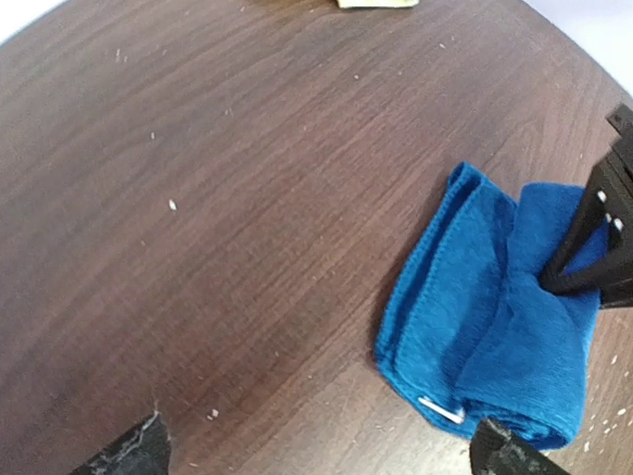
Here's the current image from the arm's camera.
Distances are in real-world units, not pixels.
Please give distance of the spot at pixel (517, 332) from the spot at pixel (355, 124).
0.160 meters
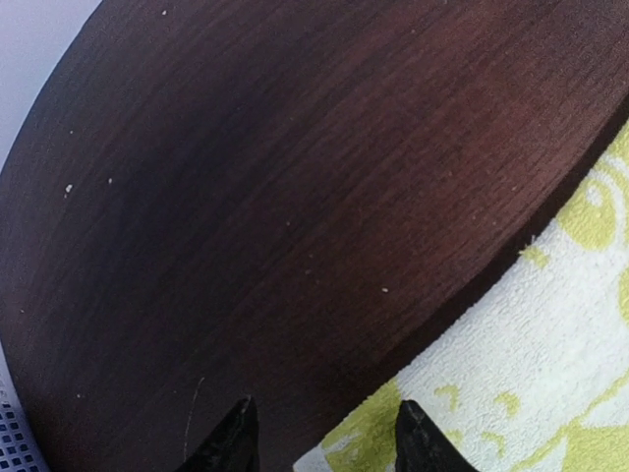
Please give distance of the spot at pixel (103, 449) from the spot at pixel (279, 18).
0.275 meters
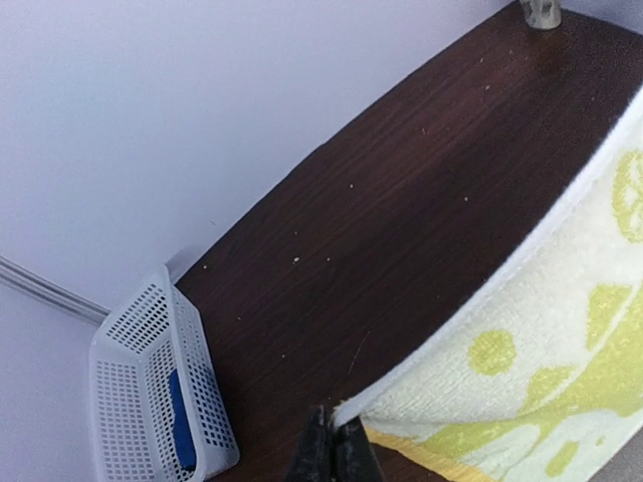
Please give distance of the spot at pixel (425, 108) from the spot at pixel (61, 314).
0.780 meters
